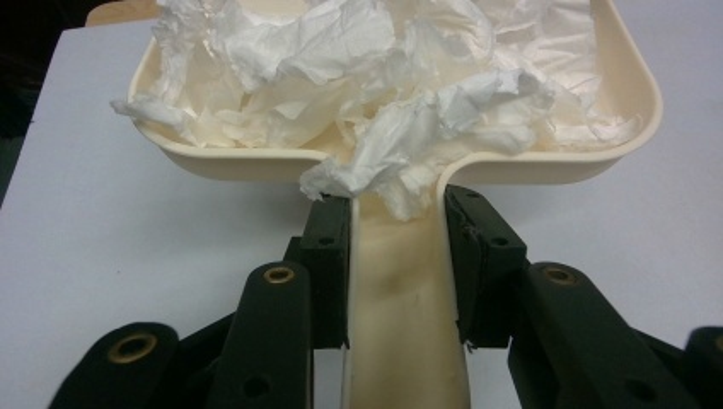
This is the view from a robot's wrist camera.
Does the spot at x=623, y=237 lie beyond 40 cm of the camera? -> nope
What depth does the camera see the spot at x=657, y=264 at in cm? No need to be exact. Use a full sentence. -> The distance from the camera to the spot at x=657, y=264 comes out to 19 cm.
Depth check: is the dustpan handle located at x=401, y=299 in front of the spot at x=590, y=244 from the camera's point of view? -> yep
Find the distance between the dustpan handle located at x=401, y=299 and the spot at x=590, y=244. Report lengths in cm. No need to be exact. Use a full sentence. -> The dustpan handle located at x=401, y=299 and the spot at x=590, y=244 are 16 cm apart.
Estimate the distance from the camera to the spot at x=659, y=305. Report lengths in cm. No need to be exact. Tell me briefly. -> The camera depth at the spot at x=659, y=305 is 18 cm.
